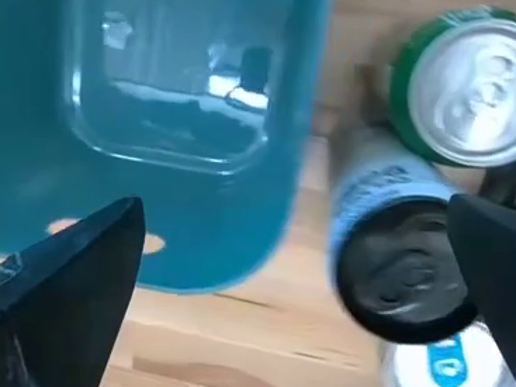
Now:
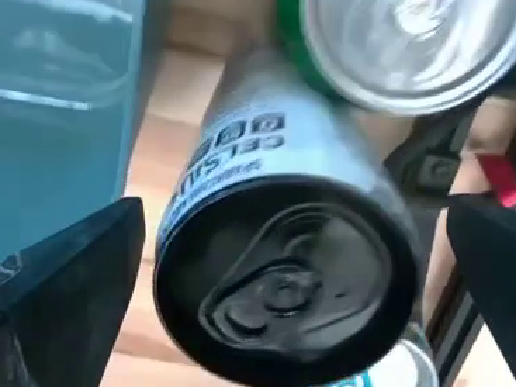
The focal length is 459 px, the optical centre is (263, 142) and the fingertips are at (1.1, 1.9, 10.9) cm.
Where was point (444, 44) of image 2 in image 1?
[501, 121]
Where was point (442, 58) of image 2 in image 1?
[500, 130]
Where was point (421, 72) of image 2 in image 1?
[486, 139]
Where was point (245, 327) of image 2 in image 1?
[389, 297]
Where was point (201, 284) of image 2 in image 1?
[360, 268]
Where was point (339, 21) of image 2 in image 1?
[431, 108]
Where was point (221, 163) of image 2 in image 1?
[371, 192]
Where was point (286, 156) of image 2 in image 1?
[414, 187]
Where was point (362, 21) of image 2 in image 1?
[445, 108]
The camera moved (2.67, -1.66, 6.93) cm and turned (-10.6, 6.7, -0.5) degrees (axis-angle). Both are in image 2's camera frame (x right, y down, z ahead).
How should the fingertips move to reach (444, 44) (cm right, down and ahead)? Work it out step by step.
In image 1: (501, 121)
Lens distortion: small
Corrected for the turn = (501, 121) rotated by (10.6, -6.7, 0.5) degrees = (442, 39)
Parallax in y = 39 - 44 = -5 px, too small to triangulate
Depth ≈ 10.8 cm
Right of the camera = (x - centre x) · depth / focal length = (444 - 263) · 10.8 / 459 = 4.3 cm
Down from the camera = (y - centre y) · depth / focal length = (44 - 142) · 10.8 / 459 = -2.3 cm
Offset = (right, down, depth) - fingertips = (4.3, -2.3, 10.8) - (1.1, 1.9, 10.9) = (3.2, -4.2, -0.1) cm
Between the fingers? no
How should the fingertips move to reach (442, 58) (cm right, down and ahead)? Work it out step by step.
In image 1: (500, 130)
Lens distortion: small, but the point shifts too little to triangulate reliably
Depth ≈ 10.9 cm
Right of the camera = (x - centre x) · depth / focal length = (442 - 263) · 10.9 / 459 = 4.3 cm
Down from the camera = (y - centre y) · depth / focal length = (58 - 142) · 10.9 / 459 = -2.0 cm
Offset = (right, down, depth) - fingertips = (4.3, -2.0, 10.9) - (1.1, 1.9, 10.9) = (3.2, -3.9, 0.0) cm
Between the fingers? no
